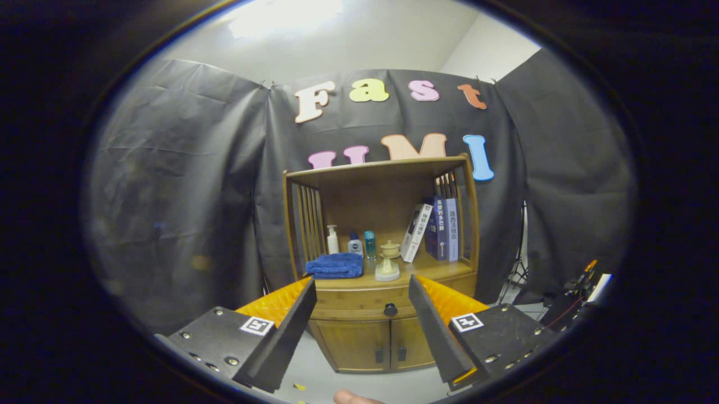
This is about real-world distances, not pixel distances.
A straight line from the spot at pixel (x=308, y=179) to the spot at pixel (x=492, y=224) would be 95.8 cm long.
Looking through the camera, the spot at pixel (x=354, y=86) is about 91.0 cm away.
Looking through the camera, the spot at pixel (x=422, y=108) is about 87.6 cm away.
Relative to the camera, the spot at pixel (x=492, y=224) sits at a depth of 83.6 cm.
